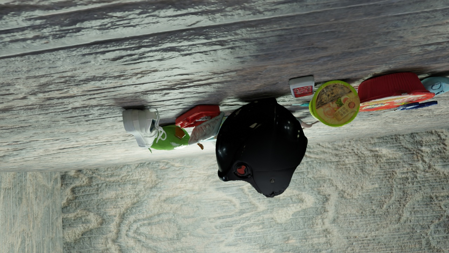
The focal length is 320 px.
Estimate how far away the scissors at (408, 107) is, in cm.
86.7
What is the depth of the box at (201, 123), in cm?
96.5
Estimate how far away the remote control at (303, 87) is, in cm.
76.8
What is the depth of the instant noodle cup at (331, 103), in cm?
82.5
